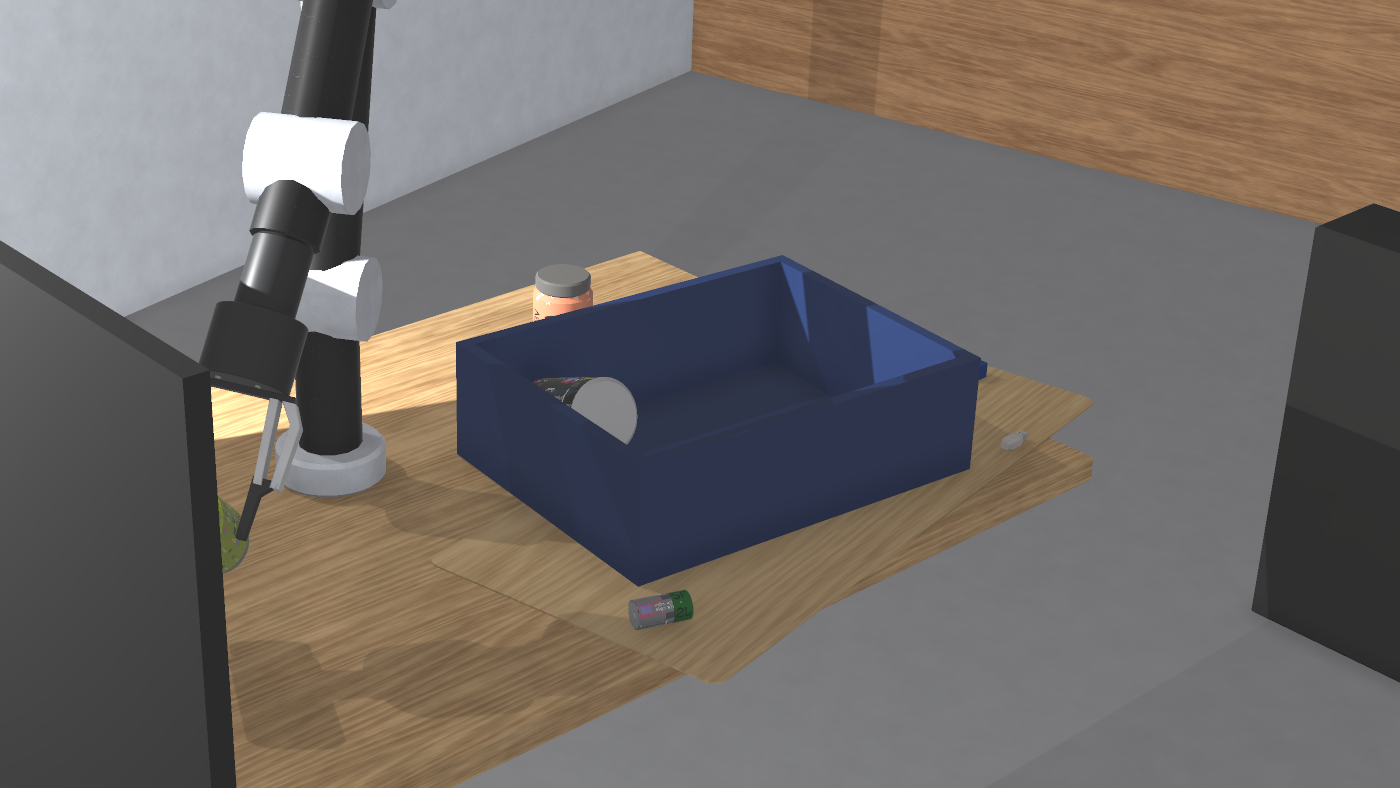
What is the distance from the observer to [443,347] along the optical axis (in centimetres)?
243.7

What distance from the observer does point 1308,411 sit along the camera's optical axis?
3.581m

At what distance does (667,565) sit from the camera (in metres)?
2.017

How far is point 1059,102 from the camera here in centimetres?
565.1

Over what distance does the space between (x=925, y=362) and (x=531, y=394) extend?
0.403 m

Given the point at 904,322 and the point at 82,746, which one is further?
the point at 904,322

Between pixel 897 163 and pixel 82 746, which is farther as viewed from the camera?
pixel 897 163

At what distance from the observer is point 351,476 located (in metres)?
2.125

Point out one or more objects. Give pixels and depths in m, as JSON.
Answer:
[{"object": "plug", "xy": [1013, 440], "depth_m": 2.261}]

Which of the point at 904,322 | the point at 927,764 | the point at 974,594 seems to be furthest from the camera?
the point at 974,594

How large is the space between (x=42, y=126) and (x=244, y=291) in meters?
2.655

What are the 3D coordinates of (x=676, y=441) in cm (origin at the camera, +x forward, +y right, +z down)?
(225.0, -2.3, 4.7)

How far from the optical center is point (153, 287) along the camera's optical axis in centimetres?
471.2

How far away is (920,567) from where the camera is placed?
3871mm

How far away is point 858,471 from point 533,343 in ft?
1.119

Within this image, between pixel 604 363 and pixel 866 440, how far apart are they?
0.993 feet

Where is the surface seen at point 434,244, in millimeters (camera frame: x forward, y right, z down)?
(5069, -590, -332)

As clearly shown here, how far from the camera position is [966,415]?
219.3 centimetres
